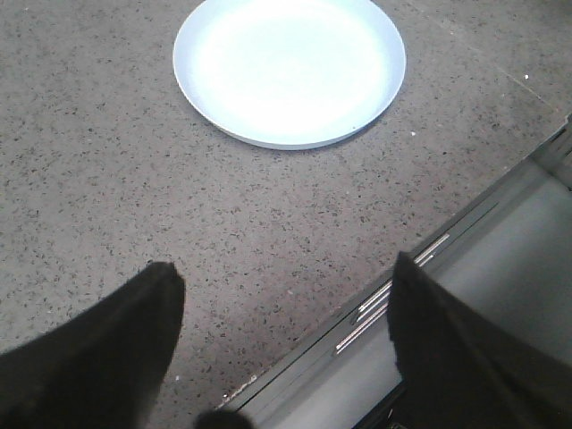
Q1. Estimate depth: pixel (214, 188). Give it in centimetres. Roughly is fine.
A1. It's roughly 31 centimetres from the lens.

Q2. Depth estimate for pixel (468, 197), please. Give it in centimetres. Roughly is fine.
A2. Depth: 31 centimetres.

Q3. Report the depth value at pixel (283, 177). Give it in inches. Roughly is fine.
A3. It's 12 inches away.

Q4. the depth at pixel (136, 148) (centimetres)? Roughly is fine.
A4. Roughly 33 centimetres from the viewpoint.

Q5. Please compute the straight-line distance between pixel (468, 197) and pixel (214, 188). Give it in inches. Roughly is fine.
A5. The distance is about 7 inches.

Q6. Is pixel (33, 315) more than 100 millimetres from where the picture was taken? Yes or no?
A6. yes

